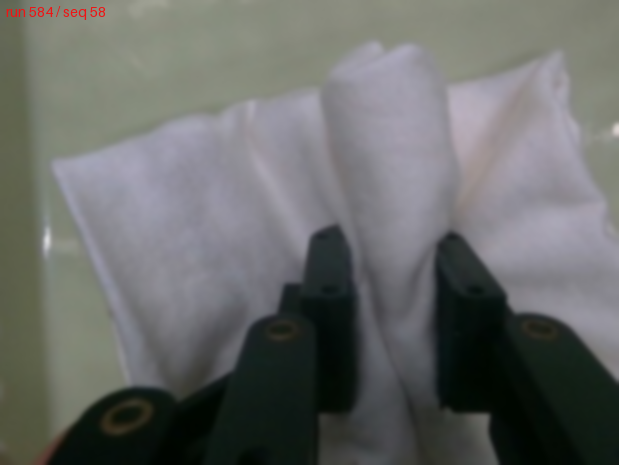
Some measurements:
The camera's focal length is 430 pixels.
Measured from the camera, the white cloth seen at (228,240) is 0.11m away.
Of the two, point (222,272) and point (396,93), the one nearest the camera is point (396,93).
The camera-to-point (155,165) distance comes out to 0.11m.
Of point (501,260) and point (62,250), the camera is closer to point (501,260).
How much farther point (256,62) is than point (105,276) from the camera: 0.03m.
